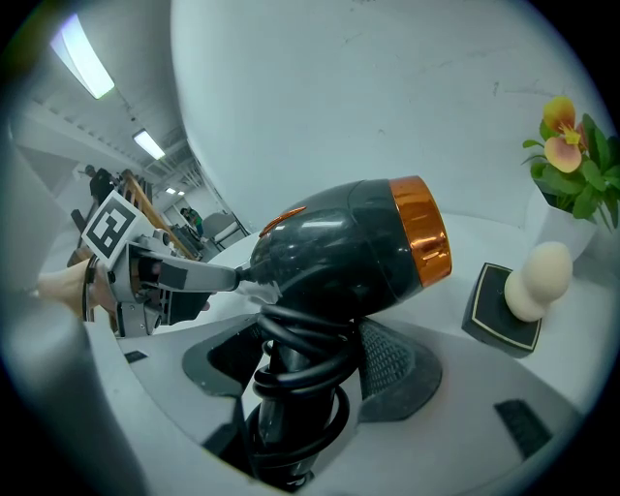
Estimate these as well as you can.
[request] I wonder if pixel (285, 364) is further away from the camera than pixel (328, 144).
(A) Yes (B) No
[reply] B
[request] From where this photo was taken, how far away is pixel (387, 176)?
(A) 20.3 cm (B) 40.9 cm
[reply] A
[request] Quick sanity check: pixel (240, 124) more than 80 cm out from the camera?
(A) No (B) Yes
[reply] A
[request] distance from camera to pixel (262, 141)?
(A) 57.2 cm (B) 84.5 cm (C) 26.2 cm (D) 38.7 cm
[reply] D
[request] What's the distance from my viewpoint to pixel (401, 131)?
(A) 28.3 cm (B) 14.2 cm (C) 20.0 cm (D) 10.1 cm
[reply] B
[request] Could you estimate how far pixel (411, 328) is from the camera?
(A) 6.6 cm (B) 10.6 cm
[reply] B
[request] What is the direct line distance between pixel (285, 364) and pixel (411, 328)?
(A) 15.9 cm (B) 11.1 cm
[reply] B
